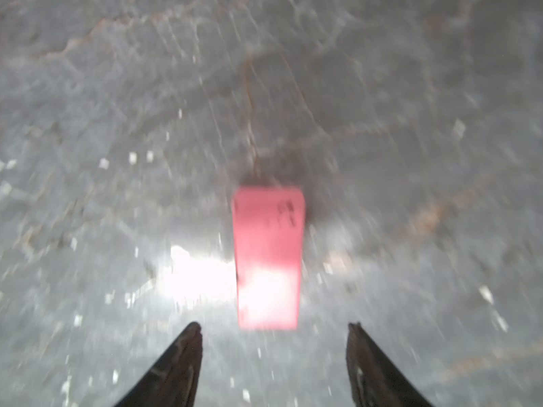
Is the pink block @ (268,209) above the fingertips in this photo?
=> Yes.
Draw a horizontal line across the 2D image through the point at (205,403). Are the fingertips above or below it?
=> In the 2D image, the fingertips are above the point at (205,403).
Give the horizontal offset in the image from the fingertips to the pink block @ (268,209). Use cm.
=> Best guess: 0.5 centimetres left.
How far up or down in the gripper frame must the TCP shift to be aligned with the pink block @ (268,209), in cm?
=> 4.6 centimetres up.
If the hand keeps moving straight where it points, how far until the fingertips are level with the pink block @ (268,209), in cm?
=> The pink block @ (268,209): 1.7 centimetres.
